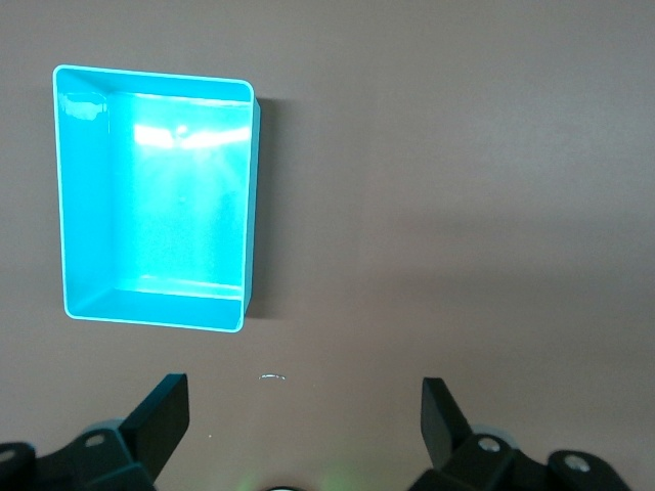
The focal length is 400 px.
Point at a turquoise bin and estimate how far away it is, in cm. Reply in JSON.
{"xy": [158, 147], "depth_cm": 58.2}
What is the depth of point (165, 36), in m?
0.556
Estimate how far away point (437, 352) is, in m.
0.643
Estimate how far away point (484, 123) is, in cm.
57.8
